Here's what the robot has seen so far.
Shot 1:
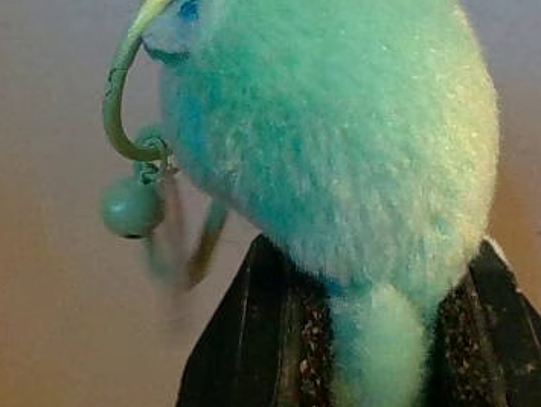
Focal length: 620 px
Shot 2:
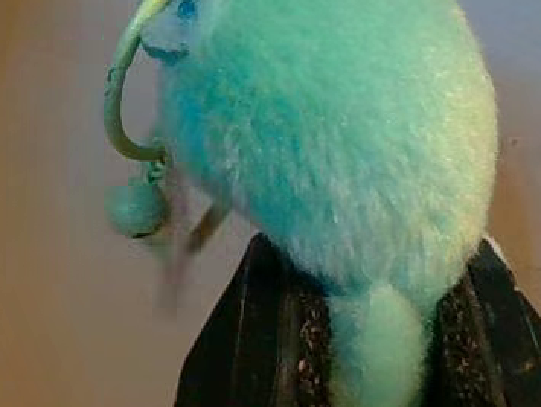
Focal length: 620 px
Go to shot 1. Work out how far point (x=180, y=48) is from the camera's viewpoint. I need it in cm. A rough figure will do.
8
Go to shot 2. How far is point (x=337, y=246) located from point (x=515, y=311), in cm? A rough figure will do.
2
